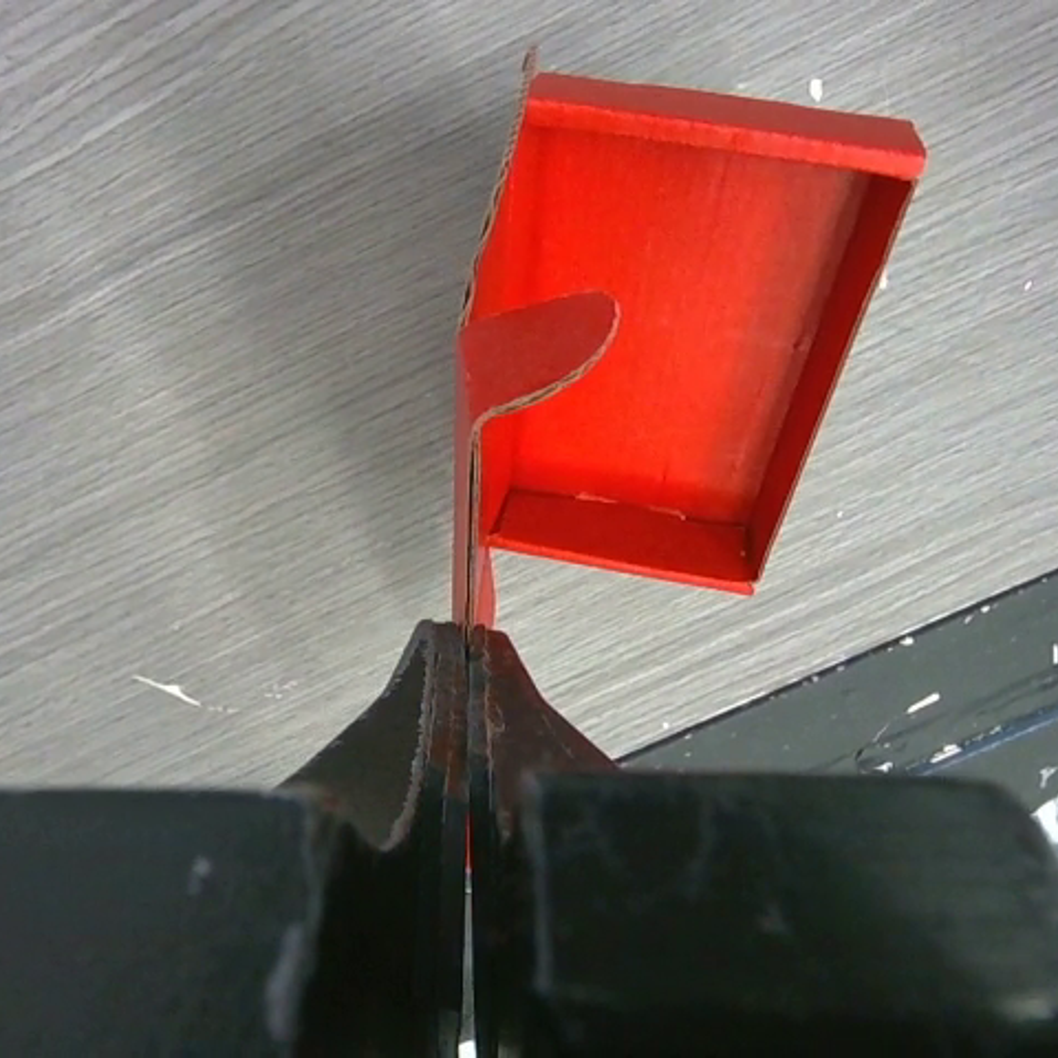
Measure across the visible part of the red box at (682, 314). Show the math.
Actual size ≈ 12.4 cm
Edge pixels: (646, 573), (714, 95)
Size in the image = √((714 − 646)² + (573 − 95)²) = 483 px
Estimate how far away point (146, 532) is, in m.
0.277
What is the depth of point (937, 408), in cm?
28.8
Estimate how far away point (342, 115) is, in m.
0.239
